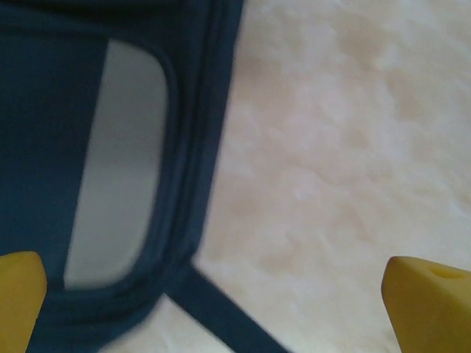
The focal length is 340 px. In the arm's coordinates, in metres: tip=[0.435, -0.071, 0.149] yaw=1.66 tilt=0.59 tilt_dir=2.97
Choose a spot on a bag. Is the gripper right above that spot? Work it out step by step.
Bag: pixel (41, 96)
Going straight down, the gripper lands at: (178, 223)
Offset right in the image ≈ -0.086 m
Offset up in the image ≈ 0.078 m
Image right, in the arm's axes = (cos(yaw), sin(yaw)) = (cos(1.66), sin(1.66)) = (-0.089, 0.996)
Image up, in the arm's axes = (-sin(yaw), cos(yaw)) = (-0.996, -0.089)
Move = offset right * image right + offset up * image up = -0.086 * (-0.089, 0.996) + 0.078 * (-0.996, -0.089) = (-0.070, -0.093) m
New position = tip + move = (0.435, -0.071) + (-0.070, -0.093) = (0.365, -0.164) m
Length of the move = sqrt((-0.070)^2 + (-0.093)^2) = 0.116 m
Lined up (within 0.02 m)? 0.116 >= 0.02, so no
